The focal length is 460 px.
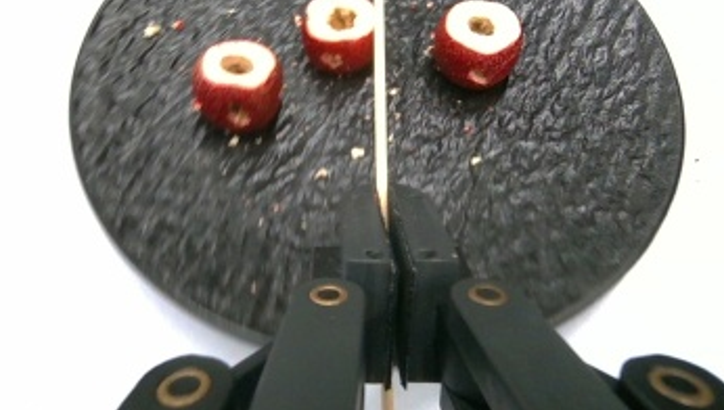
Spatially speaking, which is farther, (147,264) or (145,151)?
(145,151)

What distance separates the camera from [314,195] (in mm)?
147

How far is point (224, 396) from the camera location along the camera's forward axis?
55 mm

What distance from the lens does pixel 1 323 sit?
5.31 inches

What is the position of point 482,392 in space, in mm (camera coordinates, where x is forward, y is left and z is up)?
(62, -16, -25)

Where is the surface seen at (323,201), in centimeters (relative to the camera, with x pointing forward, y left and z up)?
(14.6, 1.3, 0.1)

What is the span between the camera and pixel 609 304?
0.15 m

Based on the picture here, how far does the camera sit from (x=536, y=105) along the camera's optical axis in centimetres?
16.7

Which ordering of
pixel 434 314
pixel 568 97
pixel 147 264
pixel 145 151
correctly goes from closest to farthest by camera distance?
pixel 434 314, pixel 147 264, pixel 145 151, pixel 568 97

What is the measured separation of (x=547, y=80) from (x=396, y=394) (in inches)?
4.86

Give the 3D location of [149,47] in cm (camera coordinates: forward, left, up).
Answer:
(16.1, 7.8, 5.8)

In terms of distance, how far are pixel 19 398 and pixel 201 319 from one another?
6.3cm

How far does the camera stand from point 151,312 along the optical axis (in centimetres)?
13.9

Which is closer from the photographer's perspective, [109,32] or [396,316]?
[396,316]

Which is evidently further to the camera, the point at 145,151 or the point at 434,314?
the point at 145,151

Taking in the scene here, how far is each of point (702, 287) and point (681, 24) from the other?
4.81 inches

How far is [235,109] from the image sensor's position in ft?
0.47

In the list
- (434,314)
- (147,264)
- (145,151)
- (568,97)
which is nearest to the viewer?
(434,314)

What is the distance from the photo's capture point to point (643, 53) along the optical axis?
16.8cm

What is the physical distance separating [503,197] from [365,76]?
0.222ft

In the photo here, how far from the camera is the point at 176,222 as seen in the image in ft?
0.43

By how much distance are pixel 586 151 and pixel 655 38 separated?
5.4cm

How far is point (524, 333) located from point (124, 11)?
0.17 metres
